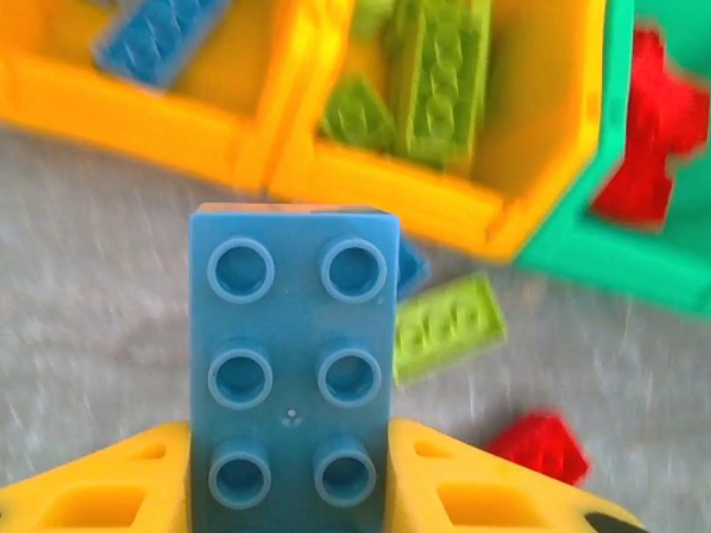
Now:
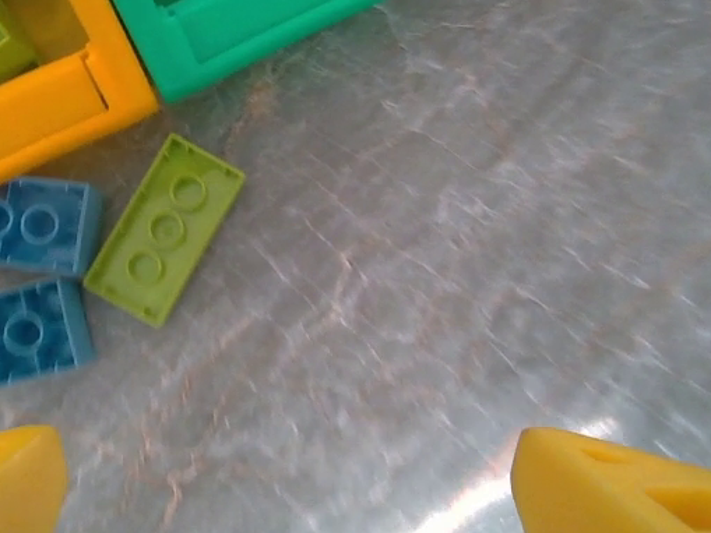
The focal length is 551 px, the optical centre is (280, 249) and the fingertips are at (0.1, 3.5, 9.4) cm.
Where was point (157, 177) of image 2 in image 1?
[455, 291]
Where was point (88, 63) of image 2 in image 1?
[510, 212]
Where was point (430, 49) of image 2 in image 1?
[639, 348]
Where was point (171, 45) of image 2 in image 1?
[554, 243]
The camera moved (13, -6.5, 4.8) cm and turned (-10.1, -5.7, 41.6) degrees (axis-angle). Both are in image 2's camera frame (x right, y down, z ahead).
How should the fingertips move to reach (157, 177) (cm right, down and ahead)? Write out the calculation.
Match in image 1: (455, 291)
Lens distortion: small
With the camera's turn undone = (455, 291) rotated by (10.1, 5.7, -41.6) degrees = (465, 47)
Disparity in x = 465 - 157 = 308 px
Pixels from centre = 465 - 280 = 185 px
Depth = (focal length · move right - pixels from centre · move ahead) / disparity = (551 · 13 - 185 · 4.8) / 308 = (7163 - 888) / 308 = 6275 / 308 = 20.4 cm
Right of the camera = (x - centre x) · depth / focal length = (157 - 280) · 20.4 / 551 = -4.6 cm
Down from the camera = (y - centre y) · depth / focal length = (177 - 249) · 20.4 / 551 = -2.7 cm
Offset = (right, down, depth) - fingertips = (-4.6, -2.7, 20.4) - (0.1, 3.5, 9.4) = (-4.7, -6.2, 11.0) cm
Would the fingertips close on that exact spot? no
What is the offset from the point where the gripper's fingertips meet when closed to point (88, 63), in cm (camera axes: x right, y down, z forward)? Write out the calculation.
Match in image 1: (510, 212)
Lens distortion: small
With the camera's turn undone = (510, 212) rotated by (10.1, 5.7, -41.6) degrees = (459, -64)
Disparity in x = 459 - 88 = 371 px
Pixels from centre = 459 - 280 = 179 px
Depth = (focal length · move right - pixels from centre · move ahead) / disparity = (551 · 13 - 179 · 4.8) / 371 = (7163 - 859.2) / 371 = 6303.8 / 371 = 17.0 cm
Right of the camera = (x - centre x) · depth / focal length = (88 - 280) · 17.0 / 551 = -5.9 cm
Down from the camera = (y - centre y) · depth / focal length = (63 - 249) · 17.0 / 551 = -5.7 cm
Offset = (right, down, depth) - fingertips = (-5.9, -5.7, 17.0) - (0.1, 3.5, 9.4) = (-6.0, -9.2, 7.6) cm
Would the fingertips close on that exact spot? no
